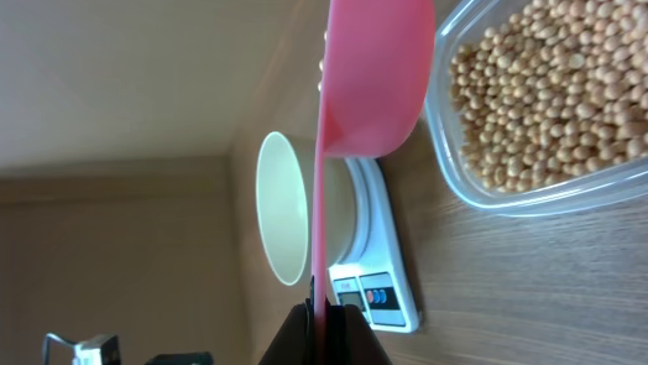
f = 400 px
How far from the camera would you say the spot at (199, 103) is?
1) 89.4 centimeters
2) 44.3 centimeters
1
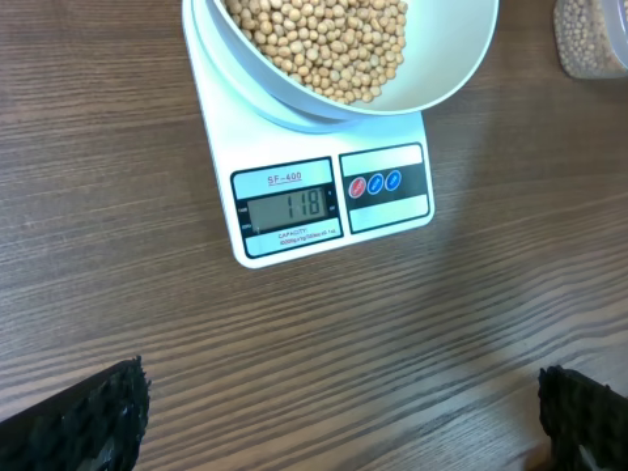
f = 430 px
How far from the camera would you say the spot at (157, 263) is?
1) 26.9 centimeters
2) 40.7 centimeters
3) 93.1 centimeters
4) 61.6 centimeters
1
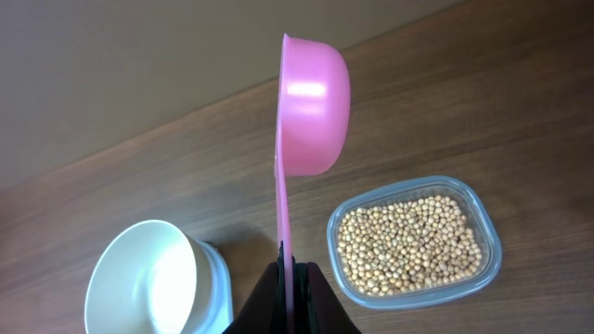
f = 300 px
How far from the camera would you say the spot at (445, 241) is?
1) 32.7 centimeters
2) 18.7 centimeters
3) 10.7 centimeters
1
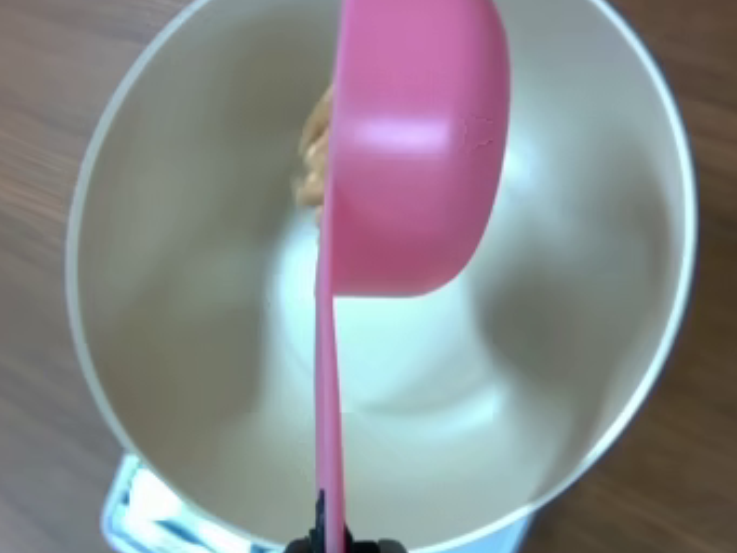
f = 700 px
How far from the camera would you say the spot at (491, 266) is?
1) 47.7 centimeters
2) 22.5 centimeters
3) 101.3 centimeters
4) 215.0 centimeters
2
